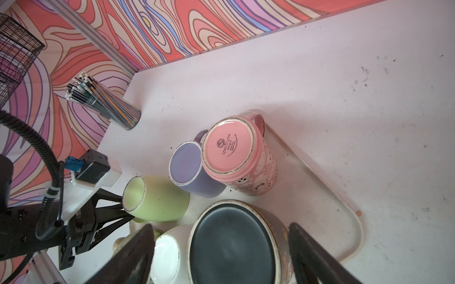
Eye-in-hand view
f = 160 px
If your gaze crosses the photo side to side and lands on the green mug @ 155,200 later than the pink mug @ 239,162, which edge is it heading toward, right or left? Answer: Left
If a tool sweeps the pink mug @ 239,162 leftward in the camera image, does the pink mug @ 239,162 get closer to the green mug @ 155,200? Answer: Yes
In a per-half count of items, which half's total, left or right, does the tray @ 304,200 add to? Answer: Right
